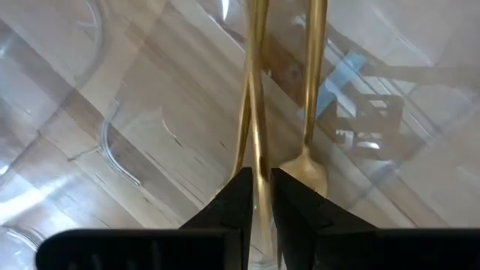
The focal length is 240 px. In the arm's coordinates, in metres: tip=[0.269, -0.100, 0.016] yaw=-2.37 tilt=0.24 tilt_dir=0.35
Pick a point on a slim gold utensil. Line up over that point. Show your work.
Slim gold utensil: pixel (302, 168)
Where the gripper would land: (270, 158)
Offset right in the image ≈ 0.018 m
Offset up in the image ≈ -0.003 m
Image right, in the arm's axes = (cos(yaw), sin(yaw)) = (cos(-2.37), sin(-2.37)) = (-0.717, -0.697)
Image up, in the arm's axes = (-sin(yaw), cos(yaw)) = (0.697, -0.717)
Move = offset right * image right + offset up * image up = 0.018 * (-0.717, -0.697) + (-0.003) * (0.697, -0.717) = (-0.015, -0.010) m
Goal = tip + move = (0.269, -0.100) + (-0.015, -0.010) = (0.254, -0.110) m
Length of the move = sqrt((-0.015)^2 + (-0.010)^2) = 0.018 m
Lined up to begin with (within 0.02 m)? 0.018 < 0.02, so yes
